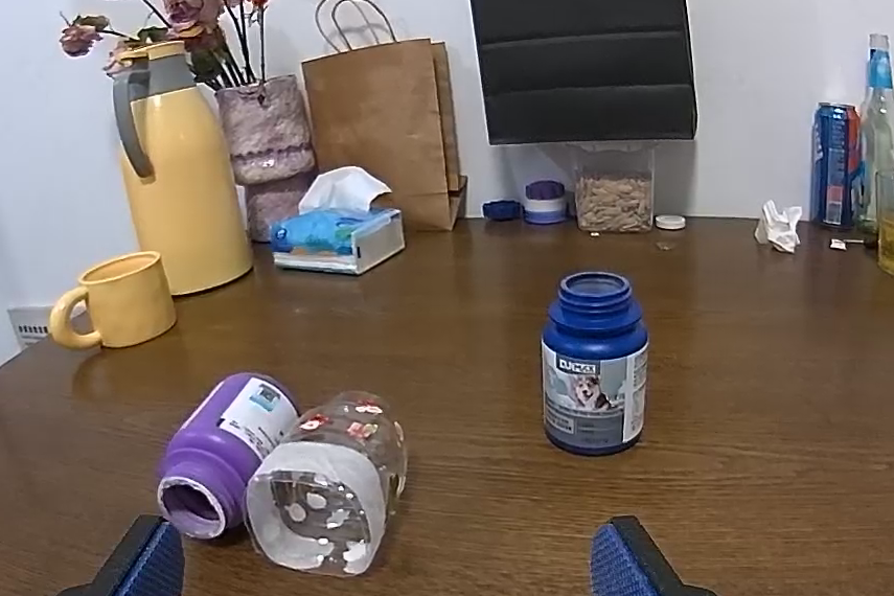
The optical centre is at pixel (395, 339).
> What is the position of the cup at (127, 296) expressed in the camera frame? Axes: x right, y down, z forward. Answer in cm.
[-26.9, -5.3, 62.2]
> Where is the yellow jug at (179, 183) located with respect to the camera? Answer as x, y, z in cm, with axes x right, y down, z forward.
[-24.6, -19.3, 71.0]
